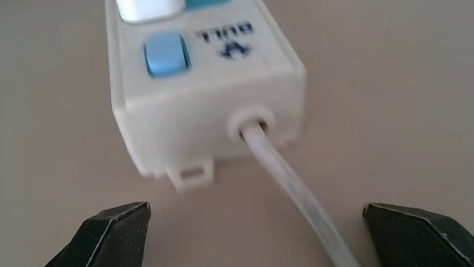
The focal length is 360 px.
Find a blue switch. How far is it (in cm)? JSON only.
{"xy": [166, 54], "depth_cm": 10.4}
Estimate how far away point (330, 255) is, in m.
0.094
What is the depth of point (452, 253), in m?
0.065
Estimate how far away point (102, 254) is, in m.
0.067
